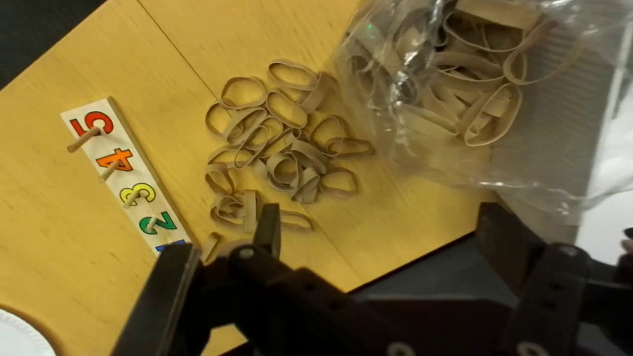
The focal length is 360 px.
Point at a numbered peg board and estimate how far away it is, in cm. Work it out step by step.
Pixel: (113, 146)
Edges: (108, 187), (149, 163)
Span in the image = sqrt((149 - 108)^2 + (187 - 163)^2) = 48 px
Real span: about 5.6 cm
Depth = focal length * real span / span in the image = 360 * 5.6 / 48 = 42.0 cm
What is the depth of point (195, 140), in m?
0.402
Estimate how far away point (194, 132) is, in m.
0.397
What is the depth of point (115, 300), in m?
0.513
